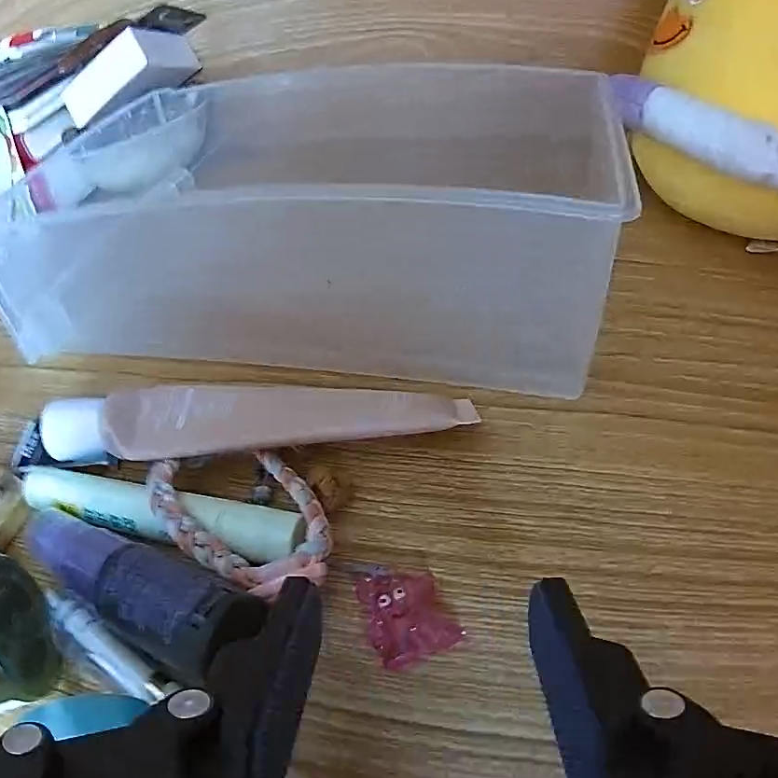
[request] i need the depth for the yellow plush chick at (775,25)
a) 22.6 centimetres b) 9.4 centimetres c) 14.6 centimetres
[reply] c)
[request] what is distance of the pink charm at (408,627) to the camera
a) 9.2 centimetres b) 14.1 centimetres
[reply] b)
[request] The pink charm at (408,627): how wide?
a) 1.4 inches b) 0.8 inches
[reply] b)
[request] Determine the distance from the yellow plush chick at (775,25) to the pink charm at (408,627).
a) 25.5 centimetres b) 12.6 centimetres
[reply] a)
